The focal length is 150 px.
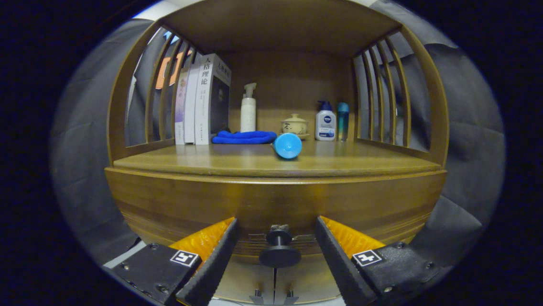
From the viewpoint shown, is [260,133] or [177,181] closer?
[177,181]

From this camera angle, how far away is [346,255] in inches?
2.60

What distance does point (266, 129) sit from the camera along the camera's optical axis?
480 mm

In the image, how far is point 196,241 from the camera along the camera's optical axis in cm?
8.6

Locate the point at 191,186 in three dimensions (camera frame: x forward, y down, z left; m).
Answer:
(0.126, 0.034, 0.074)

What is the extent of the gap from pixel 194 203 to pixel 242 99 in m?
0.38

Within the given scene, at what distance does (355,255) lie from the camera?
6.0 cm

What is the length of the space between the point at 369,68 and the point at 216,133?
0.50 metres

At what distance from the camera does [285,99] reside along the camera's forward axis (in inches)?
18.10

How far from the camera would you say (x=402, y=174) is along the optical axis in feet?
0.41

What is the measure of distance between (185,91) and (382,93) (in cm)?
50.6

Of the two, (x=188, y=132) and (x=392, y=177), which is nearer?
(x=392, y=177)

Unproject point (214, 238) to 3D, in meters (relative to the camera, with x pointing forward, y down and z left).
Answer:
(0.096, 0.075, 0.046)

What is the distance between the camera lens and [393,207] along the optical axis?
12.5 centimetres

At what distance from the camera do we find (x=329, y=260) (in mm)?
80

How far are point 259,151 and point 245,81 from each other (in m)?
0.35

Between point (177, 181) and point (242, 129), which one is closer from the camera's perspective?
point (177, 181)
